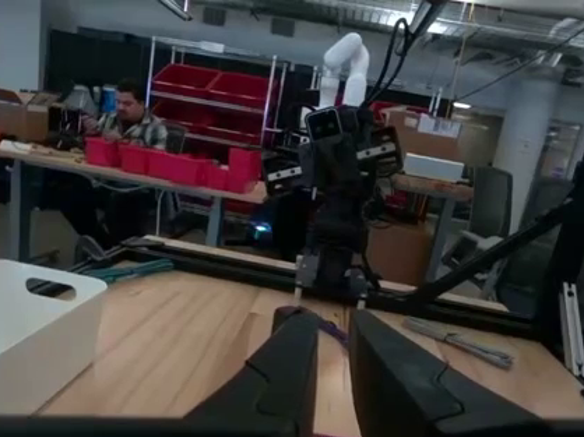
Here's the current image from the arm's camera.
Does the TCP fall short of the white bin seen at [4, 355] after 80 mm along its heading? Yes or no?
Yes.
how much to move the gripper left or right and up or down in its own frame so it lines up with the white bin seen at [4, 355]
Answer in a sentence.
To line the gripper up with the white bin seen at [4, 355] in its own frame, it should move 0.216 m left and 0.117 m down.
